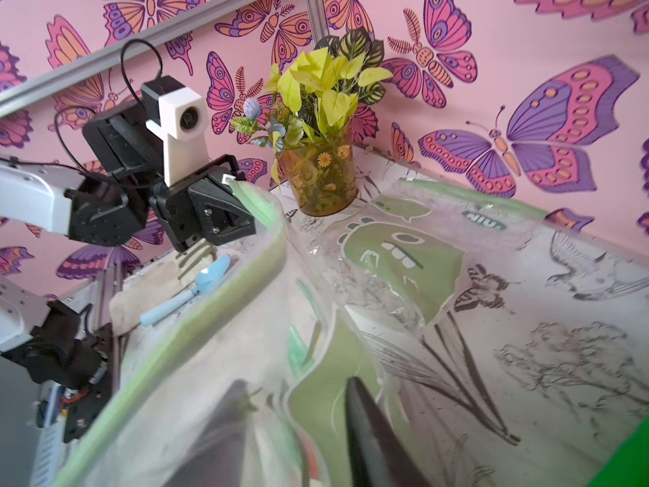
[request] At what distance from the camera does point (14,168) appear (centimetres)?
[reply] approximately 24.9 centimetres
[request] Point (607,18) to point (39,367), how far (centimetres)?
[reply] approximately 84.3 centimetres
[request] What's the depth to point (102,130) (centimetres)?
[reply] approximately 25.4 centimetres
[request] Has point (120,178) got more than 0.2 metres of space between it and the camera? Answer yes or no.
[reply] yes
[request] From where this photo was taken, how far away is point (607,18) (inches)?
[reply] approximately 13.2 inches
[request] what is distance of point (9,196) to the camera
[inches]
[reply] approximately 9.8 inches
